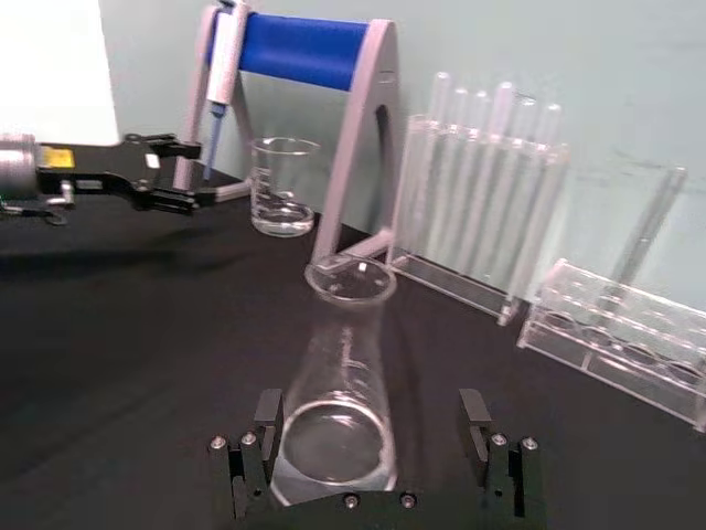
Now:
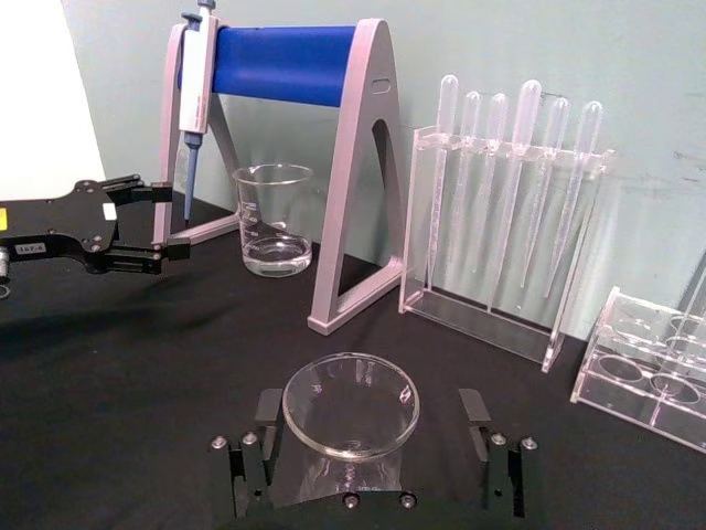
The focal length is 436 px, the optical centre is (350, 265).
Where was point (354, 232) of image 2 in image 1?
[352, 201]
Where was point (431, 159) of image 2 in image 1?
[423, 142]
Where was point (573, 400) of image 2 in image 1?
[520, 345]
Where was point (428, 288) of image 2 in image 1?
[412, 255]
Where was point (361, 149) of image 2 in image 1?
[364, 129]
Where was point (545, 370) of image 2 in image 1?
[501, 323]
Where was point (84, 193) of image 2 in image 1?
[132, 144]
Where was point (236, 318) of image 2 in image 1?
[246, 265]
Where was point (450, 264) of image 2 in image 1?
[432, 234]
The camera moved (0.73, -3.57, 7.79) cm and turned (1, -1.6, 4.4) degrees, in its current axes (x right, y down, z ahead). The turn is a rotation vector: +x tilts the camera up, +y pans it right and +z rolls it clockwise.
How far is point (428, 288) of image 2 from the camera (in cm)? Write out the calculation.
Match in image 1: (412, 255)
Lens distortion: small
With the camera's turn undone = (412, 255) rotated by (-1, 1.6, -4.4) degrees = (424, 257)
Shift in y = 257 - 288 = -31 px
Pixels from centre = 257 - 265 = -8 px
Depth = (focal length × move down - pixels from centre × move ahead) / shift = (436 × (-3.57) - (-8) × 7.79) / (-31) = (-1556.52 - (-62.32)) / (-31) = -1494.2 / (-31) = 48.2 cm
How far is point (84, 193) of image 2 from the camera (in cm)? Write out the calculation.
Match in image 1: (132, 144)
Lens distortion: small
With the camera's turn undone = (132, 144) rotated by (-1, 1.6, -4.4) degrees = (140, 170)
Shift in x = 140 - 84 = 56 px
Pixels from centre = 140 - 350 = -210 px
Depth = (focal length × move right - pixels from centre × move ahead) / shift = (436 × 0.73 - (-210) × 7.79) / 56 = (318.28 - (-1635.9)) / 56 = 1954.18 / 56 = 34.9 cm
